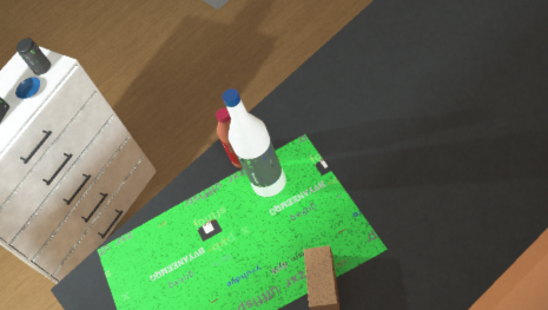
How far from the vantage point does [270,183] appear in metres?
1.258

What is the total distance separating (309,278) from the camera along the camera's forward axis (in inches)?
43.98

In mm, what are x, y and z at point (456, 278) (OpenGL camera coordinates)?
(331, -227, -1104)

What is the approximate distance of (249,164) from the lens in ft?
3.927

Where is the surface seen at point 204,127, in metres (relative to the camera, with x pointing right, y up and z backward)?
(-0.306, 0.118, -2.573)

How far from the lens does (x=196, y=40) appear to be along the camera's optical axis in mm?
2906

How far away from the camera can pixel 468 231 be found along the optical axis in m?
1.151

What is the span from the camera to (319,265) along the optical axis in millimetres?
1128

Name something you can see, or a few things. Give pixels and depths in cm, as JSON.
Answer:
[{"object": "bottle", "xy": [253, 147], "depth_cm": 115.3}, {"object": "box", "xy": [321, 281], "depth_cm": 110.9}]

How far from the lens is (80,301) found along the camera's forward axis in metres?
1.254

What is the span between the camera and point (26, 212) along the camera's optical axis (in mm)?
1948
